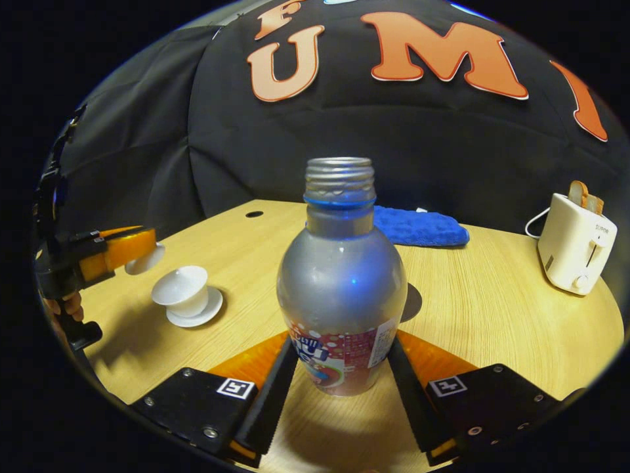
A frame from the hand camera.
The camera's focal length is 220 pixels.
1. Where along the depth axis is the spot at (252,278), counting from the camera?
0.312 m or so.
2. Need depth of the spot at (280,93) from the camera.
Close to 0.479 m.
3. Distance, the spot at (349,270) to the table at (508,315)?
Somewhere around 0.251 m.
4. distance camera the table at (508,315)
Close to 0.155 m.
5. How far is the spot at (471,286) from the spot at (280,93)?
It's about 0.688 m.
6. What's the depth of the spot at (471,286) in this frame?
0.224 m.
